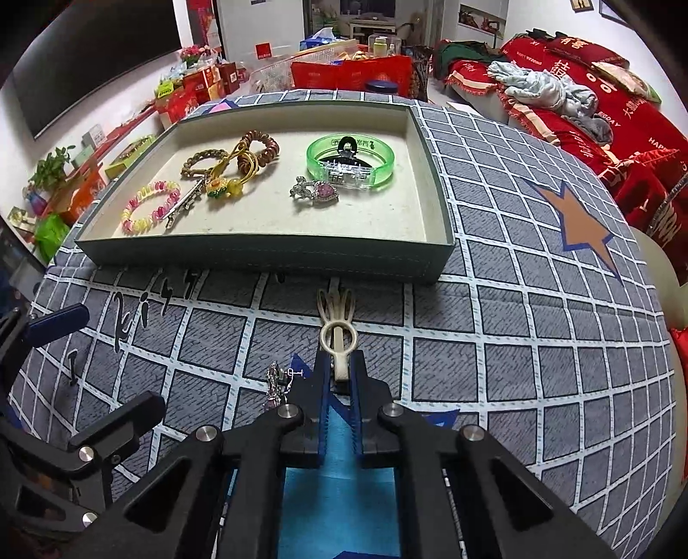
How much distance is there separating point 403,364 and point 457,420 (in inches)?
1.63

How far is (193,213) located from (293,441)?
0.190 m

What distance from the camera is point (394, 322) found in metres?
0.140

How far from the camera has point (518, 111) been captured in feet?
2.776

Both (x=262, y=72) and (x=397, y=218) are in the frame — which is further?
(x=262, y=72)

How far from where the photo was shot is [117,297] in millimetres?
150

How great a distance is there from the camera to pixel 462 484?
0.053 metres

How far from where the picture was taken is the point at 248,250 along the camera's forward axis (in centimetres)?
13.8

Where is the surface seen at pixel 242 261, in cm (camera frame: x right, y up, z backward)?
(-5.5, 1.9, -14.8)

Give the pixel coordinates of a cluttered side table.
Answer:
(344,56)

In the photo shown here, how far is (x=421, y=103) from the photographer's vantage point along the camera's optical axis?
12.35 inches

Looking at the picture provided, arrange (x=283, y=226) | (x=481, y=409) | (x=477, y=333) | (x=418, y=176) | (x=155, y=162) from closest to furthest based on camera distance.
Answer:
1. (x=481, y=409)
2. (x=477, y=333)
3. (x=283, y=226)
4. (x=418, y=176)
5. (x=155, y=162)

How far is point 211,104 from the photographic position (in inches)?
13.93

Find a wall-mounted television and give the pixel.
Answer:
(95, 56)

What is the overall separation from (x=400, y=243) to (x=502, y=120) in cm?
160.2

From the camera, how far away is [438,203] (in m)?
0.149

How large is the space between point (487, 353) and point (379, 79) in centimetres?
77.6

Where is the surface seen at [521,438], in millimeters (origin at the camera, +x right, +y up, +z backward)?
(101, -79, -102)
